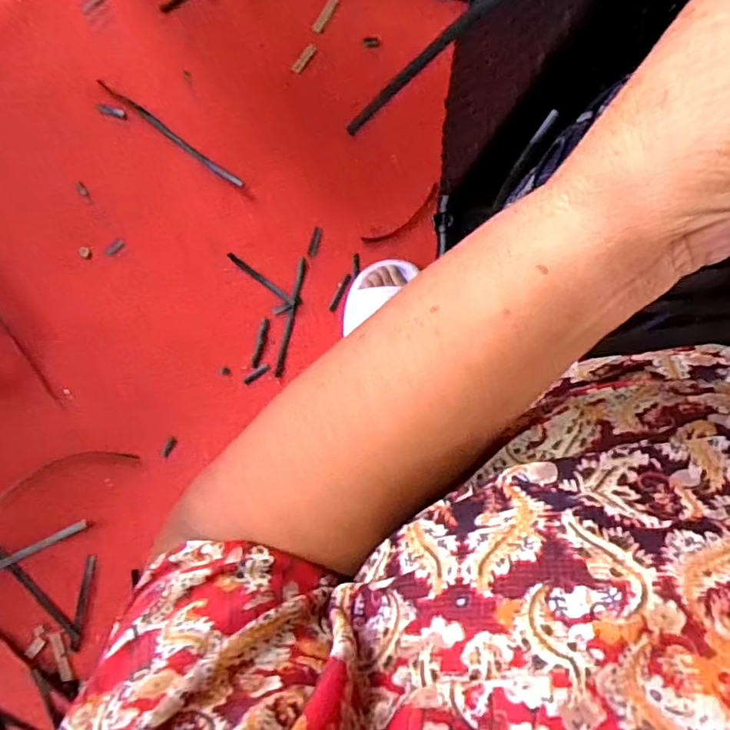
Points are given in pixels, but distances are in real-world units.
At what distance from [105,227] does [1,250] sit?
14.2cm

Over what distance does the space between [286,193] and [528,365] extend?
61.9 centimetres

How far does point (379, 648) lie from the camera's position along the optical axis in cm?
17.5

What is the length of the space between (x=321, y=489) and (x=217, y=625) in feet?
0.187

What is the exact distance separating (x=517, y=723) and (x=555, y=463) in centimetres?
8.8

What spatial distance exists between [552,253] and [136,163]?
28.09 inches

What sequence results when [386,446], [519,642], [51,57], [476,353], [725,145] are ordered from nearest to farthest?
1. [725,145]
2. [519,642]
3. [476,353]
4. [386,446]
5. [51,57]

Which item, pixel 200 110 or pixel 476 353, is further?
pixel 200 110

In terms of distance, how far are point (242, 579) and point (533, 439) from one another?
0.130 meters

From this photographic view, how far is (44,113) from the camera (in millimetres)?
724

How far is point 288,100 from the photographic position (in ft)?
2.469

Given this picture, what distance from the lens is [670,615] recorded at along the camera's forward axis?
147mm

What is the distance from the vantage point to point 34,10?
2.350 feet

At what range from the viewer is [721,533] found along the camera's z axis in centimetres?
17.1

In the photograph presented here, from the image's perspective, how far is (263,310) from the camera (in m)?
0.738

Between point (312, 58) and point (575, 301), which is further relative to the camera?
point (312, 58)

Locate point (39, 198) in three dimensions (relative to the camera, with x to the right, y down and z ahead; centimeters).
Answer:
(-43.4, -22.2, 72.3)

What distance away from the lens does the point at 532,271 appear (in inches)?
6.26

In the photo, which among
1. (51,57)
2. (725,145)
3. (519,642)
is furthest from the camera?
(51,57)

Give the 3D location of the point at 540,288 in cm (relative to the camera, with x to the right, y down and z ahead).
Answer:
(5.2, -2.3, 16.0)

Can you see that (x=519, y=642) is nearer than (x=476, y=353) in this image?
Yes

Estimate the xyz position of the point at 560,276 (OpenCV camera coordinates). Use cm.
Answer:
(5.7, -2.6, 15.8)

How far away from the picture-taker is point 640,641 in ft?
0.469
